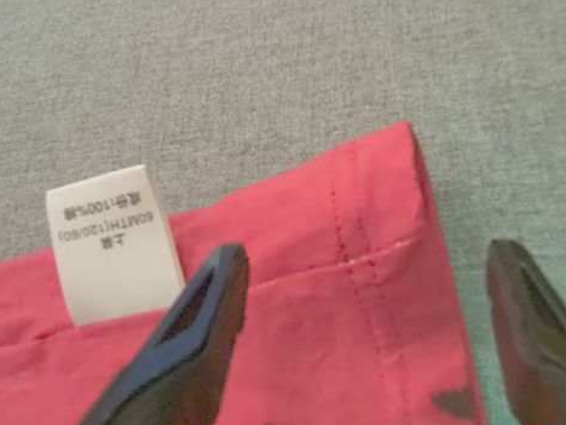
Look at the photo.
**Question:** How far away does the care label located at (110,241) sit from the point where this was shot? In centimetres, please.
**Answer:** Depth: 15.1 cm.

**Question:** What's the z-distance of the spot at pixel (546,182) from the camera? In centimetres, please.
**Answer:** About 13.5 cm from the camera.

**Question:** When you look at this photo, can you tell me which of the two, the spot at pixel (22,15) or the spot at pixel (71,125), is positioned farther away from the camera that took it?
**Answer:** The spot at pixel (22,15), it's more distant.

**Question:** Which sits further from the lens, the spot at pixel (267,69) or the spot at pixel (322,230)?
**Answer:** That's the spot at pixel (267,69).

**Question:** Let me know the depth of the spot at pixel (277,289). In centimetres, please.
**Answer:** Somewhere near 13.5 cm.

**Question:** What is the depth value of the spot at pixel (507,225)? In centimetres, please.
**Answer:** It's roughly 13.3 cm from the lens.

